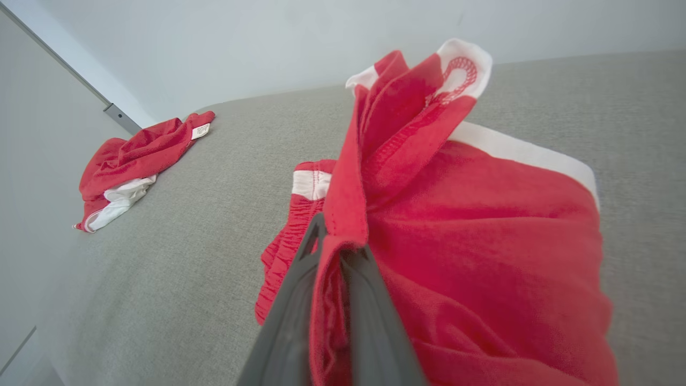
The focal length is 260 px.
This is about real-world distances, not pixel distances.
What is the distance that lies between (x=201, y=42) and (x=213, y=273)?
63.3 cm

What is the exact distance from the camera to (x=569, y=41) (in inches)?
13.51

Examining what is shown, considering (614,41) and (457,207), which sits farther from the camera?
(614,41)

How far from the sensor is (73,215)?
847 mm

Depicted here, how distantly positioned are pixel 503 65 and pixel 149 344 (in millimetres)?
433

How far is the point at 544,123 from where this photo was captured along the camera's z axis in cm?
19.4

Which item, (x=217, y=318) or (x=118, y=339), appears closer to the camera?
(x=217, y=318)

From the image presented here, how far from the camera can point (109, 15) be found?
655 millimetres

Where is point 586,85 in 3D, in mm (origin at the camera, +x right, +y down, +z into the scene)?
(197, -104, 205)

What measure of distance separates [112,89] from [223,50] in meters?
0.614

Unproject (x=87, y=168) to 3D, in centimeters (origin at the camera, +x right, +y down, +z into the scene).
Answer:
(-47.8, -8.3, 46.8)

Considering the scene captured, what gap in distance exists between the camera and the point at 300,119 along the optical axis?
33.6 centimetres

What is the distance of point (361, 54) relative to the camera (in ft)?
1.575

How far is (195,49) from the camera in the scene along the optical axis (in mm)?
634

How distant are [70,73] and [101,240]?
0.843 metres

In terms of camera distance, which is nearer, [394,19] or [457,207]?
[457,207]

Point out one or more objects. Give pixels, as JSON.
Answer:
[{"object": "shorts", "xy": [483, 224]}]

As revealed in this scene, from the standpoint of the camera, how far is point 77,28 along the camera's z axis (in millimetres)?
746
